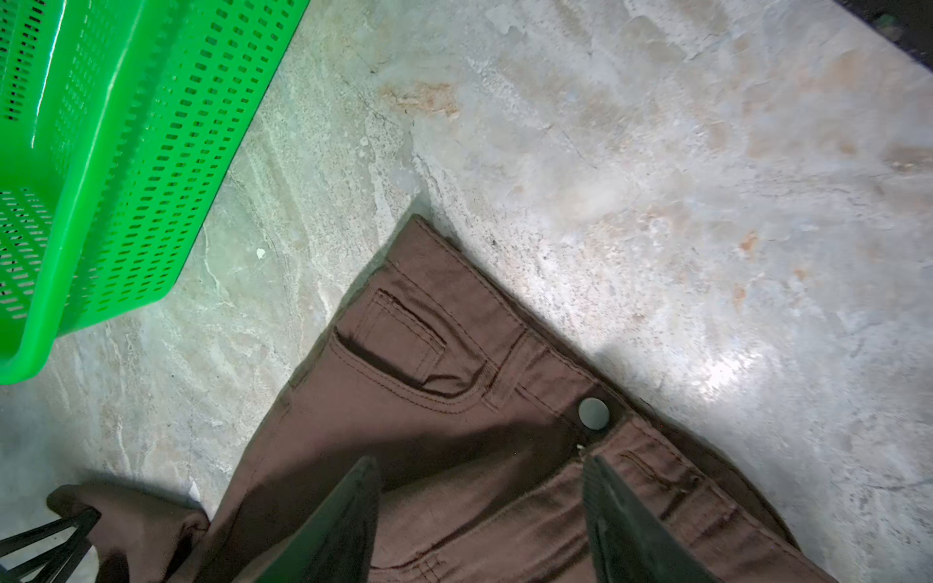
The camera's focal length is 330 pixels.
When listing objects in order starting from the image's left edge, does the metal button at pixel 594,414 come after or before the gripper? Return JSON. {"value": "after"}
Which of the waistband at pixel 470,282 or the metal button at pixel 594,414 survives longer if the picture is cropped upward from its bottom? Return JSON. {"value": "the waistband"}
If the photo were a map with north at the top, would the waistband at pixel 470,282 be north of the metal button at pixel 594,414? Return JSON. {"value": "yes"}
